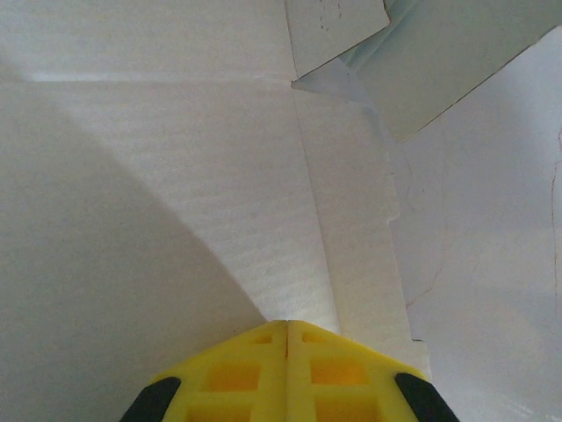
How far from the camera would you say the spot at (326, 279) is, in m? 0.11 meters
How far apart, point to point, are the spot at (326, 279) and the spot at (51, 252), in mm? 72 millimeters
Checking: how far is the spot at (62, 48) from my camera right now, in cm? 8 centimeters
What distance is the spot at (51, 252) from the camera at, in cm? 7 centimeters
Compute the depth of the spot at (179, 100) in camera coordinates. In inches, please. 4 inches
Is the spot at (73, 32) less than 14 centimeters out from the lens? yes
